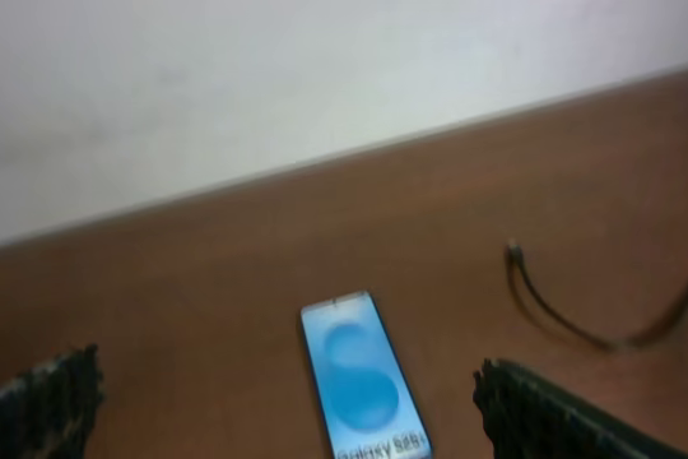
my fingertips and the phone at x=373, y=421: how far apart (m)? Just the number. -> 0.269
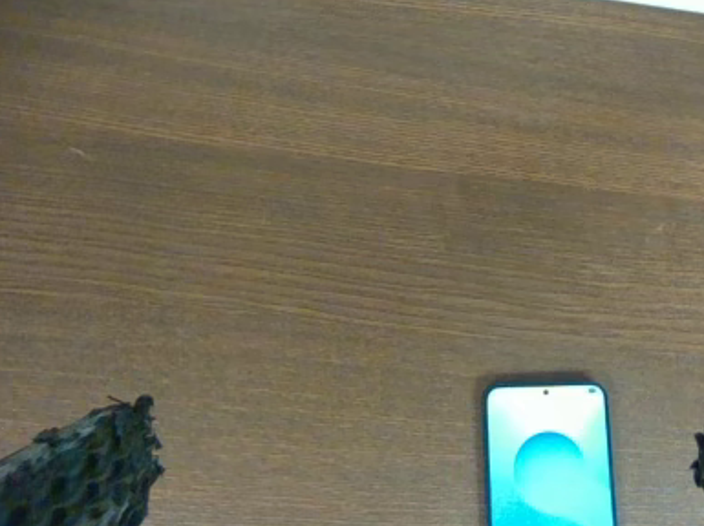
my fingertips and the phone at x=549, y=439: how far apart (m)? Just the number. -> 0.278
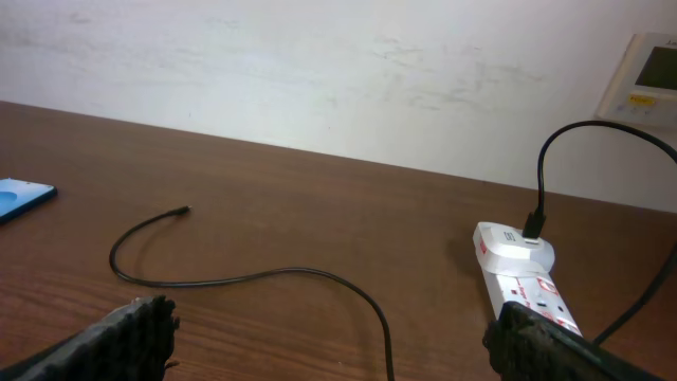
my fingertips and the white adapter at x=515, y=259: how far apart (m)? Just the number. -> 0.303
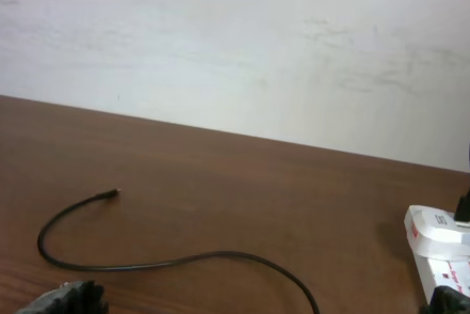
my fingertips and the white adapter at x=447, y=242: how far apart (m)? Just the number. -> 0.303
